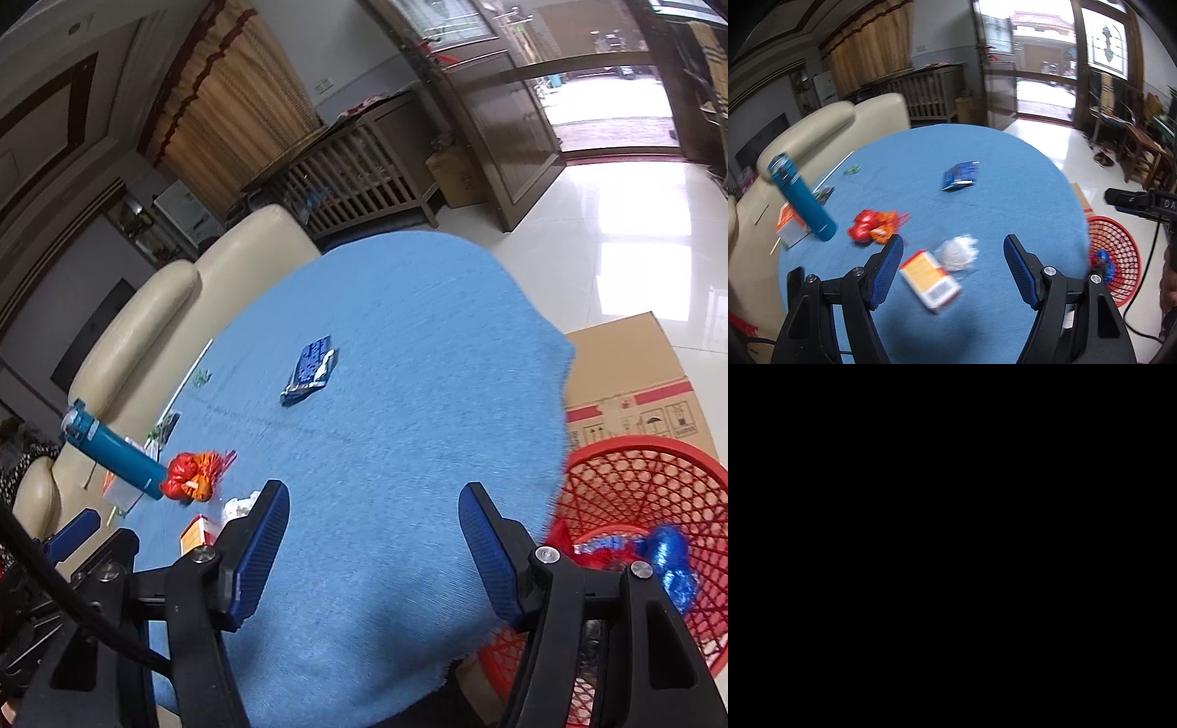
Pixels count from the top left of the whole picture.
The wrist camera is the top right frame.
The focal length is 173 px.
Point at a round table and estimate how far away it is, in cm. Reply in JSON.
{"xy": [1009, 174], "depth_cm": 41.2}
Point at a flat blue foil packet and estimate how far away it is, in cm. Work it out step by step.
Pixel: (960, 177)
Edge pixels: (942, 179), (977, 172)
Span in pixels = √((977 - 942)² + (179 - 172)²) = 36 px
Real span ≈ 8.4 cm
Depth = focal length · real span / span in pixels = 173 · 8.4 / 36 = 40.4 cm
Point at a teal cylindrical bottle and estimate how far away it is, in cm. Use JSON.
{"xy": [804, 205], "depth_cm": 26.0}
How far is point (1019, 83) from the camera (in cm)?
230.2
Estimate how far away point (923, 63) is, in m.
2.172
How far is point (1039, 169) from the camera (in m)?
0.411
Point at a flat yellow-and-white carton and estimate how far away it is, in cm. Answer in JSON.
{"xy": [930, 279], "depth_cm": 20.2}
